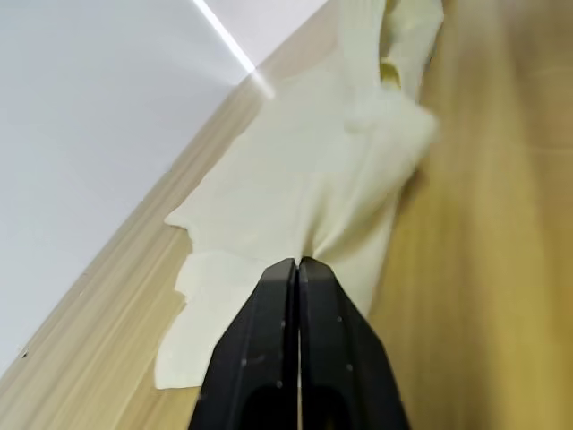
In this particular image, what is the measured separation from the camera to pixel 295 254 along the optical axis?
0.390 feet

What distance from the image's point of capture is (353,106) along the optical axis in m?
0.199

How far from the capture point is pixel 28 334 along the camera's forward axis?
0.479 metres

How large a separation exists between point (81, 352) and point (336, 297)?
14.40 inches

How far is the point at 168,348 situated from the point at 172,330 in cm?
1.4

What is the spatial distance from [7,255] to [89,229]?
0.134m

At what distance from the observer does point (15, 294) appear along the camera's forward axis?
1.555ft

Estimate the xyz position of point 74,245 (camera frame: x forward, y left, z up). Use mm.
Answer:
(548, 435, -25)

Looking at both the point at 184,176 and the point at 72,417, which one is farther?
the point at 184,176

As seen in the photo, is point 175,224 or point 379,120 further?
point 175,224

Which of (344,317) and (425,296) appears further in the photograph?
(425,296)

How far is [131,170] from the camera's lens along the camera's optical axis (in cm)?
64.0

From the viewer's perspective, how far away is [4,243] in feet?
1.546

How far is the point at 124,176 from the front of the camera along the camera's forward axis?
0.629 m

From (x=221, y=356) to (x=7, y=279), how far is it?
0.632 meters

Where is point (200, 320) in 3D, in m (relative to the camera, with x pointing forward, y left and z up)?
(0.186, 0.061, -0.060)

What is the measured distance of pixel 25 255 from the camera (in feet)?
1.610
